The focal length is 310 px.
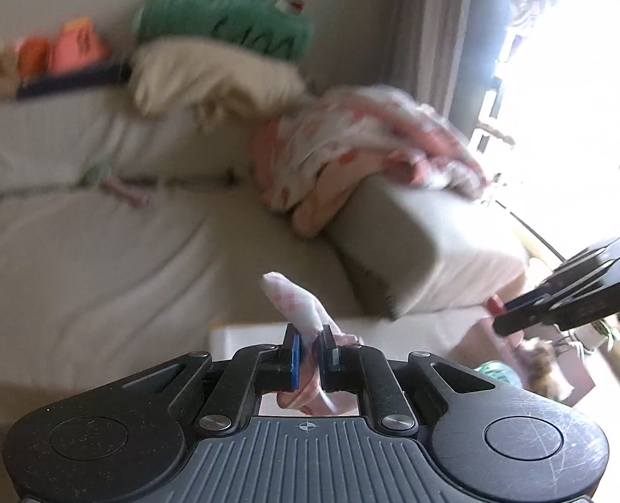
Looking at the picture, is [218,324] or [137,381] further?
[218,324]

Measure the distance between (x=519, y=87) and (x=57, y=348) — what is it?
3155mm

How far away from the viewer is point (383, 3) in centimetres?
81.3

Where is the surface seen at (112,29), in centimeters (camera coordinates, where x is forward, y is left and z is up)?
(59.5, 58.1, 66.5)

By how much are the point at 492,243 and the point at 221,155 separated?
0.689 metres

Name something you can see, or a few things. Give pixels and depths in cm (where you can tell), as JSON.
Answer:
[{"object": "crumpled pink-patterned blanket", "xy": [367, 141], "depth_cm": 57.6}, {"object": "beige sofa", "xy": [77, 253], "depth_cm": 48.3}, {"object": "small pink-and-white cloth", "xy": [292, 303]}]

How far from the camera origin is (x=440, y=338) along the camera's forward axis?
0.430m

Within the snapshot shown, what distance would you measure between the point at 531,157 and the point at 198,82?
2.284m

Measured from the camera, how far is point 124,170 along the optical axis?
0.720 meters

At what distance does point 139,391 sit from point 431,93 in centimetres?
91.5

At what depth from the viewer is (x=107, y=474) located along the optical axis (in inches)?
1.42

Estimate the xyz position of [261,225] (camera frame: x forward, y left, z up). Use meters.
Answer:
(0.693, 0.108, 0.059)

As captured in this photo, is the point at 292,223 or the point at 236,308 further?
the point at 292,223

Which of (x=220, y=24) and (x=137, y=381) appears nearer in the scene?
(x=137, y=381)

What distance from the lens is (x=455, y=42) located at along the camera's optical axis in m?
0.639

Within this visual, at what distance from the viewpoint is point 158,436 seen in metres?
0.050

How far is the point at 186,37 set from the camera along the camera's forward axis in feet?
1.924

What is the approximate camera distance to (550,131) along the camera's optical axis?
5.851 ft
